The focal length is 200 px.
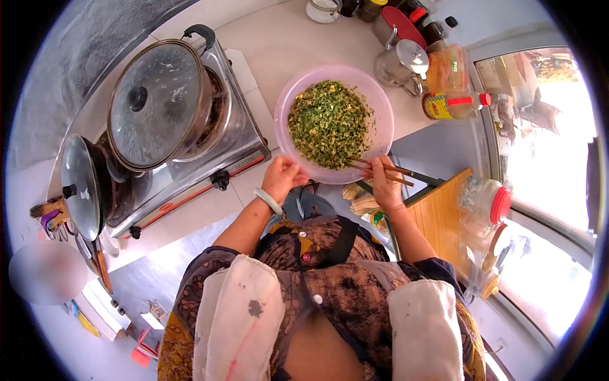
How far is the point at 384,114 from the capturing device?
0.43 metres

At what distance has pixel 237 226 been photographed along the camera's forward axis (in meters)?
0.34

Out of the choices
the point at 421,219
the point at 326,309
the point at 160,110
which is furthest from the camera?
the point at 421,219

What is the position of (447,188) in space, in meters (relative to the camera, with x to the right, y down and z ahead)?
(0.470, 0.009, 0.504)

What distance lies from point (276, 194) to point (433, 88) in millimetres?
538

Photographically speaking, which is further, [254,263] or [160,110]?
[160,110]

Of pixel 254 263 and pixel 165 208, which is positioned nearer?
pixel 254 263

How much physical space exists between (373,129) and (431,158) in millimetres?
511

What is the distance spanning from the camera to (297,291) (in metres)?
0.20

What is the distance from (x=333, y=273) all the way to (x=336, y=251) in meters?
0.08

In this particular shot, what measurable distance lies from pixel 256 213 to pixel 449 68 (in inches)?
24.72

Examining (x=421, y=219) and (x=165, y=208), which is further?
(x=421, y=219)

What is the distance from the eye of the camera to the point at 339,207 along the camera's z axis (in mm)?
1288

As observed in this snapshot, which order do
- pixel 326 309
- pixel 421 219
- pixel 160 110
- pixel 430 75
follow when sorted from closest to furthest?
pixel 326 309, pixel 160 110, pixel 430 75, pixel 421 219

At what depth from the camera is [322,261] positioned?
278 mm

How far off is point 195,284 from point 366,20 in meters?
0.78

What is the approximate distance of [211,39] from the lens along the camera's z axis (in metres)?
0.23

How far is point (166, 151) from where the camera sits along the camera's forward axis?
0.859 feet

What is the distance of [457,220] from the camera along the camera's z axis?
1.719ft

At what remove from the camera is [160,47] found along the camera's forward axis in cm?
21.7

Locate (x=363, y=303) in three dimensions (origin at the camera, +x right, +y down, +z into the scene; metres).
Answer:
(0.067, 0.129, 0.179)

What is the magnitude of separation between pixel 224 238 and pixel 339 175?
0.964ft

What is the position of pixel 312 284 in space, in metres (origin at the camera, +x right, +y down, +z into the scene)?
(0.011, 0.113, 0.204)
